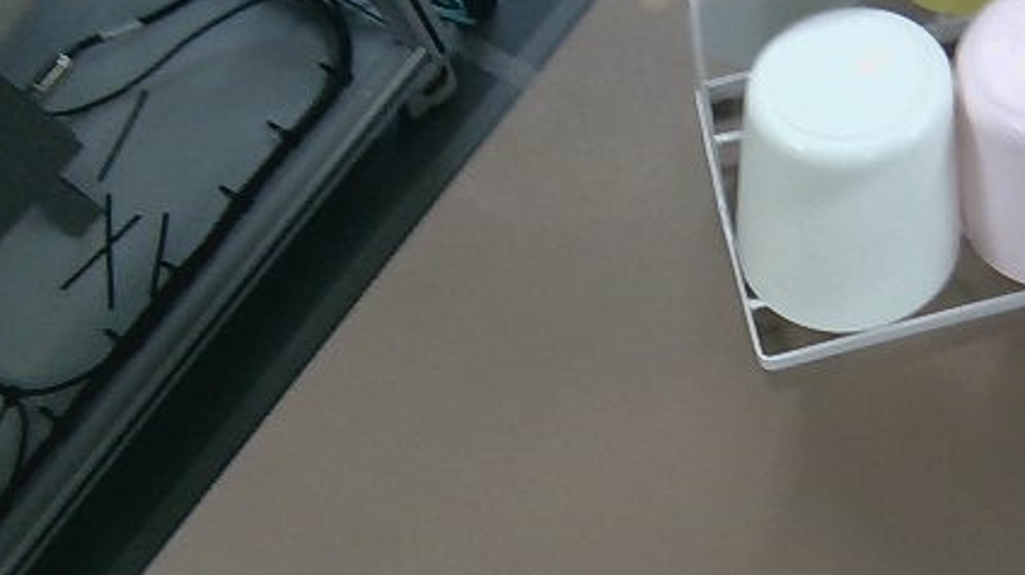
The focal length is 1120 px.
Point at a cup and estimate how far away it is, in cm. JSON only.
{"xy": [844, 211], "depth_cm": 32.1}
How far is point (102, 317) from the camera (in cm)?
131.8
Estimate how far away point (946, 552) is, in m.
0.427
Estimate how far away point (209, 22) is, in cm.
140.2
